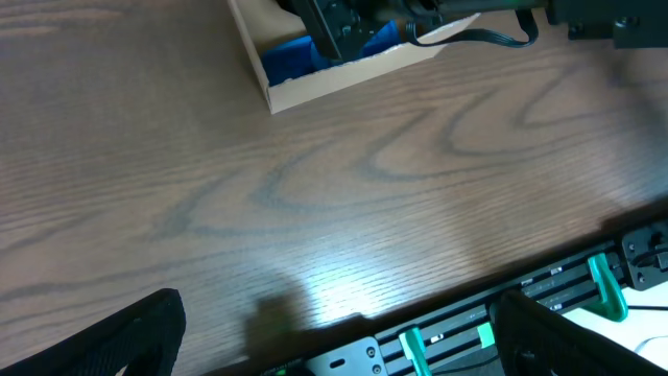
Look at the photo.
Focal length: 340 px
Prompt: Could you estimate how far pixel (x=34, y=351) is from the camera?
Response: 32.4 centimetres

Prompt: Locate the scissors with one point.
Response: I'd need a view that shows the scissors, and this one doesn't.

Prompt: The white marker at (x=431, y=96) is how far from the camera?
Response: This photo doesn't show any white marker.

